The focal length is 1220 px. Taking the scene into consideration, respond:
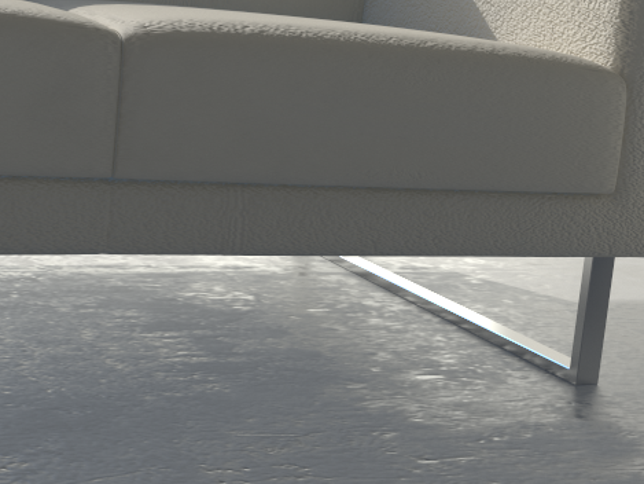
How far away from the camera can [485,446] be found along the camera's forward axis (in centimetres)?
118

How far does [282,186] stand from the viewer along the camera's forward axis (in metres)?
1.18

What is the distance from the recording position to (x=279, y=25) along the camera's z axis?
1159 mm

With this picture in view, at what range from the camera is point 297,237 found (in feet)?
3.91

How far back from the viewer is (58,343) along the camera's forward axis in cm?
136

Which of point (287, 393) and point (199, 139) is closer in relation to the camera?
point (199, 139)

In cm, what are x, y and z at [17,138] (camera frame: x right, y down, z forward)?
(-26, -9, 103)

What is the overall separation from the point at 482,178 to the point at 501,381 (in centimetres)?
26

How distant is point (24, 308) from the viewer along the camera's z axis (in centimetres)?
148

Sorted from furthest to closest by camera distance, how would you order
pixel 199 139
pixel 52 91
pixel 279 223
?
pixel 279 223 → pixel 199 139 → pixel 52 91

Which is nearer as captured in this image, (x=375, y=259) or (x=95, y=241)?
(x=95, y=241)

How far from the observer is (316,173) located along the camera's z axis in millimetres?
1170

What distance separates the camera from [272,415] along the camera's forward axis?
120 centimetres

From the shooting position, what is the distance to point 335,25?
1218 millimetres

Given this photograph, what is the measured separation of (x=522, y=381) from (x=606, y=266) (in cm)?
16

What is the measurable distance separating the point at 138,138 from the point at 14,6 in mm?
158

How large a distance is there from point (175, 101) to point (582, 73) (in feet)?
1.51

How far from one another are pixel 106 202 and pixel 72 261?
678 mm

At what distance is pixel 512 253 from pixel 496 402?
159 millimetres

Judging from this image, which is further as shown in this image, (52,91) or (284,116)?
(284,116)

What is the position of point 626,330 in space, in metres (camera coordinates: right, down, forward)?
(0.42, 0.12, 1.70)

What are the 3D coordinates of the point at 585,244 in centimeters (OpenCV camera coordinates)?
(29, 0, 135)

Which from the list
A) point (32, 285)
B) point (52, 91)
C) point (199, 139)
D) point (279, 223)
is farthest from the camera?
point (32, 285)
